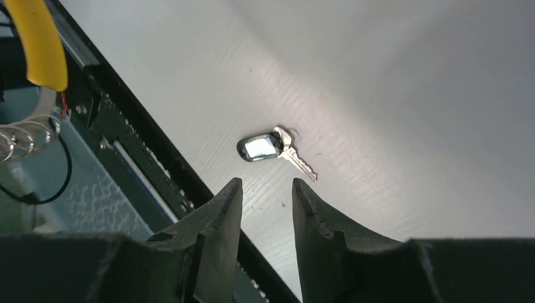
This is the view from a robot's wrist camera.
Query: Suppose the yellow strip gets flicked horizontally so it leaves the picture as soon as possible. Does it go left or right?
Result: left
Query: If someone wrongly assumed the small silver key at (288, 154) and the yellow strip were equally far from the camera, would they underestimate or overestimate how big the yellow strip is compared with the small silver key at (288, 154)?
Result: overestimate
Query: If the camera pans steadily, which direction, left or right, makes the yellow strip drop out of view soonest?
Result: right
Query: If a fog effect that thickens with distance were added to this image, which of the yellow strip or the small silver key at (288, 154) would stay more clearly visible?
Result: the yellow strip
